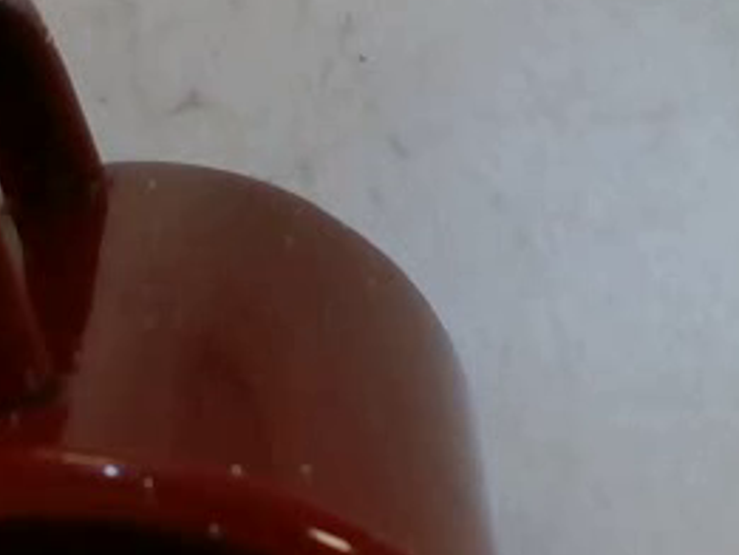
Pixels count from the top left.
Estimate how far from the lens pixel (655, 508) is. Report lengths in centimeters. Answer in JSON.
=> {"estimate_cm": 26.4}
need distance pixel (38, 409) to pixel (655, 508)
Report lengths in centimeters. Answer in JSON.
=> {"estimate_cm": 15.4}
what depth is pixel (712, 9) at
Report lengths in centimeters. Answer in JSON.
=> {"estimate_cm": 28.0}
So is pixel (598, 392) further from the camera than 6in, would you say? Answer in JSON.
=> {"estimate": true}
